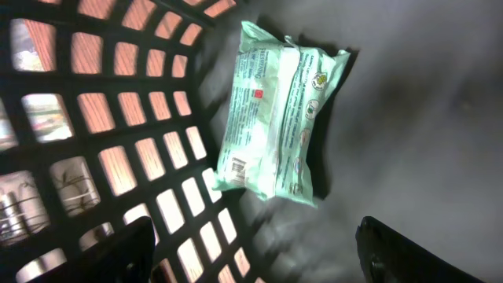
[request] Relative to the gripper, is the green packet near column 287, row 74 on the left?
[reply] No
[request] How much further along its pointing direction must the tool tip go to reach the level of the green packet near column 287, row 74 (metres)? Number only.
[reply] 0.092
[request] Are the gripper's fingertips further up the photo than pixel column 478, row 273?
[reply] Yes
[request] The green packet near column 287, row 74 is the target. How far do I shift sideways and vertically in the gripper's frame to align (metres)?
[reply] right by 0.022; up by 0.040
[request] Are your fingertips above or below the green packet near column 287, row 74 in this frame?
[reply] Below
